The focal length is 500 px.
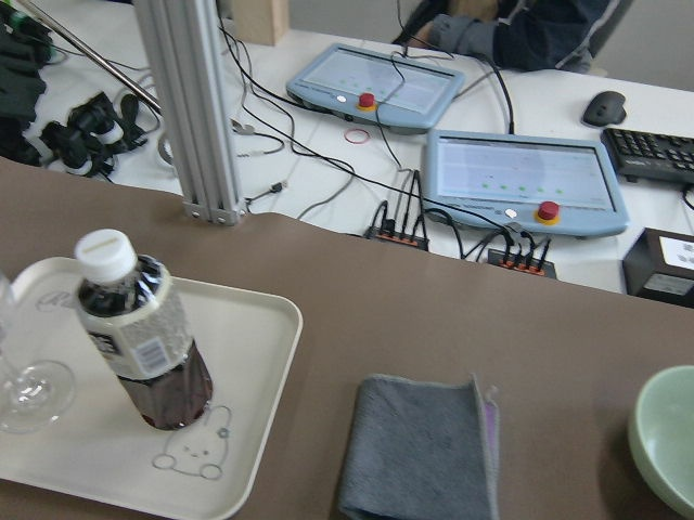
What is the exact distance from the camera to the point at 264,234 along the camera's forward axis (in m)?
0.592

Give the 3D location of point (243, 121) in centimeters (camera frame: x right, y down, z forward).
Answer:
(-19.3, -25.1, 92.0)

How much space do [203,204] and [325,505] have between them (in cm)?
35.2

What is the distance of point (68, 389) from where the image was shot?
459 mm

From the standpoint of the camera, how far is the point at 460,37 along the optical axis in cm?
110.6

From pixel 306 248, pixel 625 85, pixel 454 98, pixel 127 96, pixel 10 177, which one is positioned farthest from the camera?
pixel 625 85

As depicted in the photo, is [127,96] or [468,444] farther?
[127,96]

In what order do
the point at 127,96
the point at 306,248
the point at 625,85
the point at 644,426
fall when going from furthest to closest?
the point at 625,85, the point at 127,96, the point at 306,248, the point at 644,426

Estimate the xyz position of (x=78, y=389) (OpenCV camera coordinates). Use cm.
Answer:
(-24.8, 12.1, 46.0)

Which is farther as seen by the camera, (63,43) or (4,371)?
(63,43)

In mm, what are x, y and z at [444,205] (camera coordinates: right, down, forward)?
(140, -78, 735)

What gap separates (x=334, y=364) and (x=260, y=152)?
1.620 feet

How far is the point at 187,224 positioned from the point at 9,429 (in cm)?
27.1

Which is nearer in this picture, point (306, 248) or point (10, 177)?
point (306, 248)

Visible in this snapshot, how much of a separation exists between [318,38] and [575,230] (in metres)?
0.743

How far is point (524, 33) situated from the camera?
1.024 meters

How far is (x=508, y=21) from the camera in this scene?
1.077m

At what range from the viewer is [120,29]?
1150mm

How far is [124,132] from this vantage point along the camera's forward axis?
802 millimetres

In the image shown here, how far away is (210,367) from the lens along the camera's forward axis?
1.570 feet

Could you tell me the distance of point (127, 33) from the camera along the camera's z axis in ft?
3.735

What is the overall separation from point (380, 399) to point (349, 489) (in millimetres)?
84

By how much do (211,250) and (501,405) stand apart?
0.350 m
